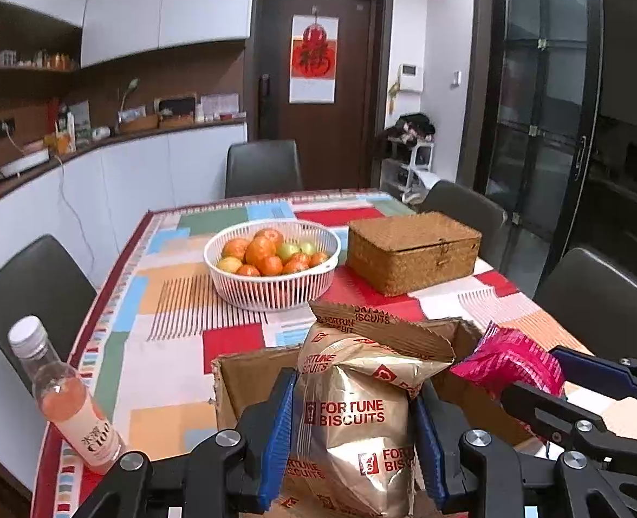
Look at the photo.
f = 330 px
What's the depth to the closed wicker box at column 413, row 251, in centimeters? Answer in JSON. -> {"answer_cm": 56.8}
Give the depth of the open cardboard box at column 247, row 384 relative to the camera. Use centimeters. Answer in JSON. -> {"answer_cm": 26.2}
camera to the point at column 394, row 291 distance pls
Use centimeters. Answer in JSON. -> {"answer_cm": 58.9}
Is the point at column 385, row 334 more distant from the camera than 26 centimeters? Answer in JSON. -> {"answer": false}
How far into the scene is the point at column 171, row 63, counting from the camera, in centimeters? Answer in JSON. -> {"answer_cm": 169.1}
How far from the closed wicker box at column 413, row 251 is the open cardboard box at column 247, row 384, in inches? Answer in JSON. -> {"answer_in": 15.7}
